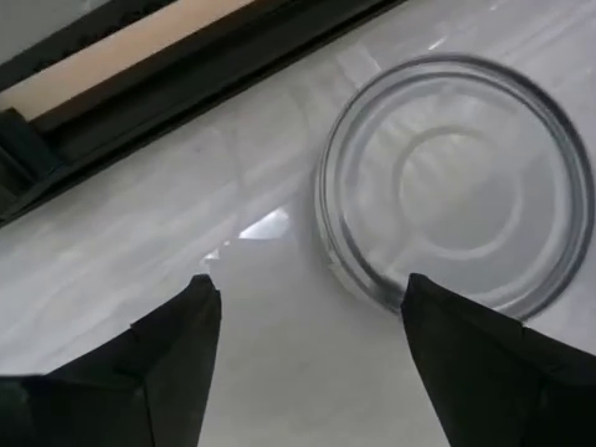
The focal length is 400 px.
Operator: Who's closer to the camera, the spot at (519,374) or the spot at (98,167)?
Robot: The spot at (519,374) is in front.
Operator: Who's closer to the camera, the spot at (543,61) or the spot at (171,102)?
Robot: The spot at (171,102) is in front.
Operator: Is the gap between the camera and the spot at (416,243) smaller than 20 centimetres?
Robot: Yep
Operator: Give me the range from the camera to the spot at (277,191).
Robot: Maybe 14.3 centimetres.
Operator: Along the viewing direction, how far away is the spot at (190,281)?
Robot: I'd say 13.3 centimetres.
